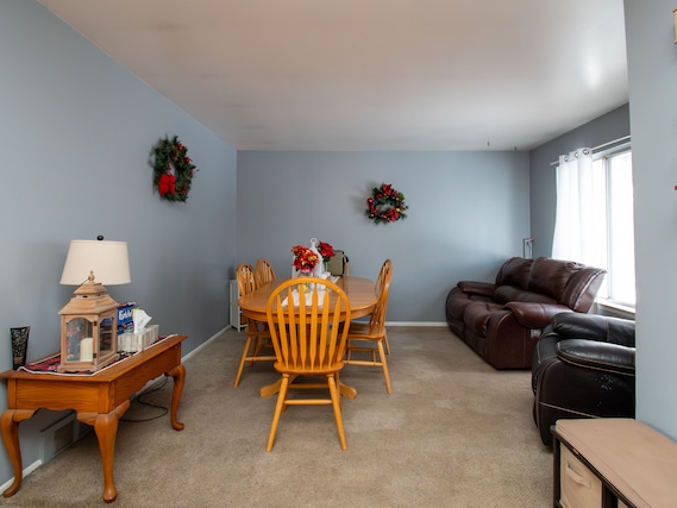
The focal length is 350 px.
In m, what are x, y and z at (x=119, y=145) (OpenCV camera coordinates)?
(-1.51, -0.75, 2.43)

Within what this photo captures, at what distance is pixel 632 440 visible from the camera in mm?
1152

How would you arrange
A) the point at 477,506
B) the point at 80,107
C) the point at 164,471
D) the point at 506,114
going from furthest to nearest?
1. the point at 506,114
2. the point at 80,107
3. the point at 164,471
4. the point at 477,506

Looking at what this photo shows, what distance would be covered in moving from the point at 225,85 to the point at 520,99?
8.12ft

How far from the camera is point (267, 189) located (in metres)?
4.85

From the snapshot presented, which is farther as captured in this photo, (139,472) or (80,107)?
(80,107)

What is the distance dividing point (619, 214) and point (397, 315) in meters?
2.74

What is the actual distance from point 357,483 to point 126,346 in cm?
136

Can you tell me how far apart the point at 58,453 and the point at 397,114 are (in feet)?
11.5

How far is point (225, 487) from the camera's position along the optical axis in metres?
1.64

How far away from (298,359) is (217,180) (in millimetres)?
2916

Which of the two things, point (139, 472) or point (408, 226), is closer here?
point (139, 472)

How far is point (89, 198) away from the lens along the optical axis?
2170mm

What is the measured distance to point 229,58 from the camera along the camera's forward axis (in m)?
2.34

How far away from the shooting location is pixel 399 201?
4.65m

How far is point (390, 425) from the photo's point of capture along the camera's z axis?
2.16 meters

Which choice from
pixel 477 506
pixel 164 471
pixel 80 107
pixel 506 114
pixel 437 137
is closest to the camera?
pixel 477 506

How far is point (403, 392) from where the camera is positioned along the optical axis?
265cm

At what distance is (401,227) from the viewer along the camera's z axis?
15.6 feet

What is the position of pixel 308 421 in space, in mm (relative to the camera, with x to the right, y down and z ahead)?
(-188, 1073, 2225)

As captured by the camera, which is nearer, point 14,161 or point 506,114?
point 14,161

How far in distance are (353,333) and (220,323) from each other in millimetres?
2335

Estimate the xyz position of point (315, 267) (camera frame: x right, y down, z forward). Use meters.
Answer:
(-0.18, 0.11, 2.88)
